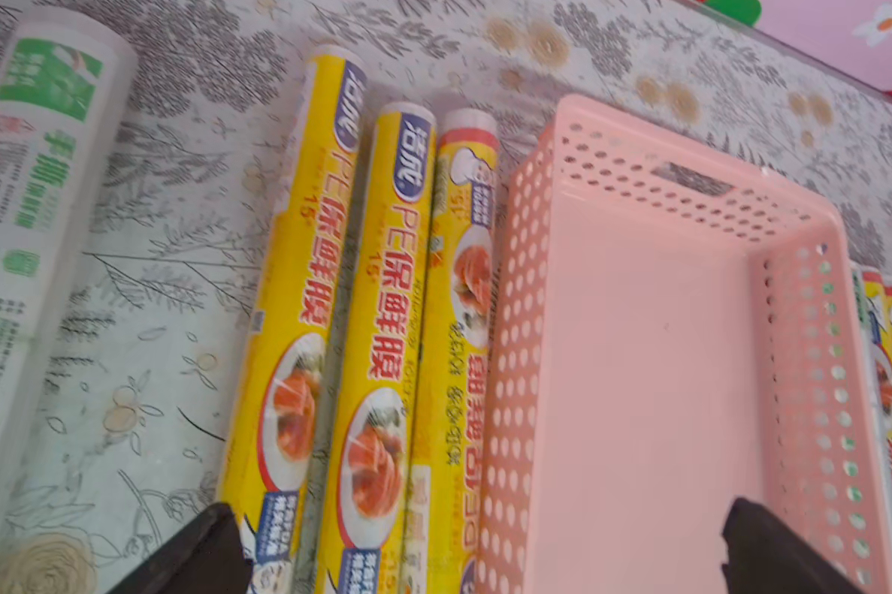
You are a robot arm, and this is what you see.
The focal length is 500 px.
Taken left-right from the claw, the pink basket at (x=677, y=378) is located 0.135 m to the right.
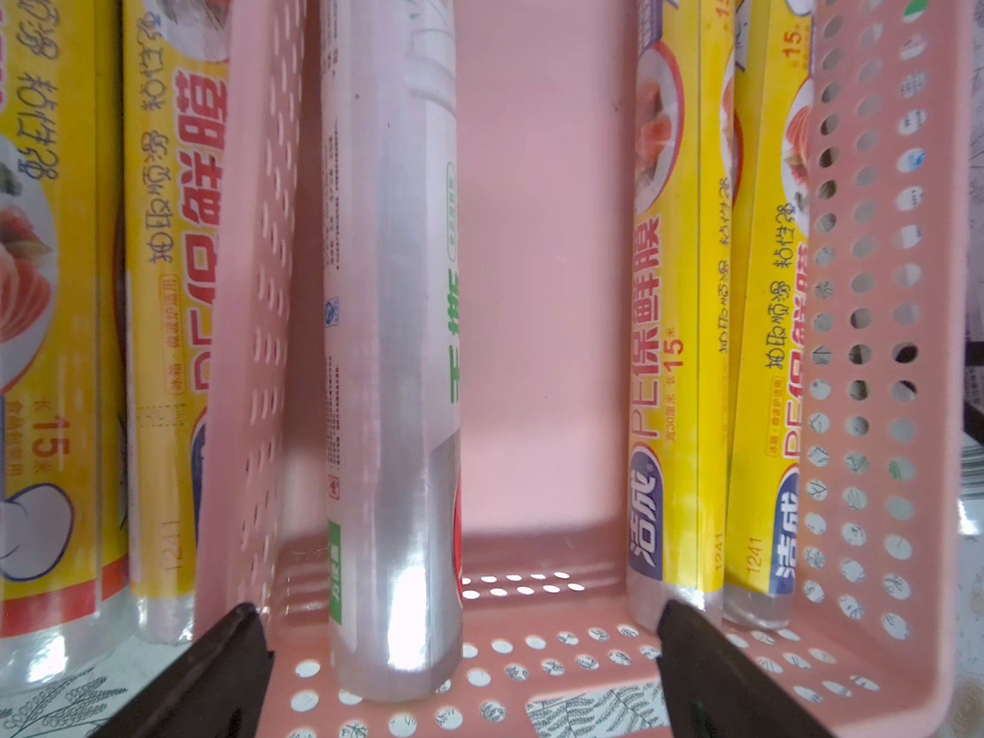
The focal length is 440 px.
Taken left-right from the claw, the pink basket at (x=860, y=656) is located 0.161 m to the right.
